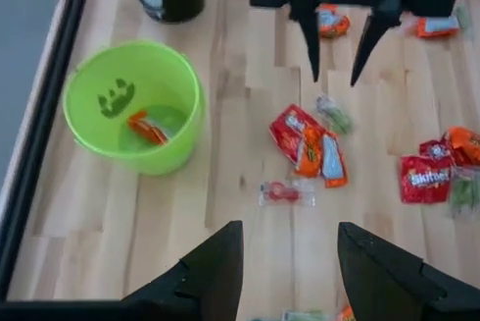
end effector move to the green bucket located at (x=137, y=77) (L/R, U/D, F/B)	left by 18 centimetres; up by 4 centimetres; forward by 34 centimetres
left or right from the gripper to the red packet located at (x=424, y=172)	right
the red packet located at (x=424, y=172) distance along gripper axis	34 centimetres
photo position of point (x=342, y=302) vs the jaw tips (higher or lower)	lower
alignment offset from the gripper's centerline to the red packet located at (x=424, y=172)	right by 22 centimetres; down by 9 centimetres
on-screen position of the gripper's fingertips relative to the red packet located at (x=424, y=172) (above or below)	below
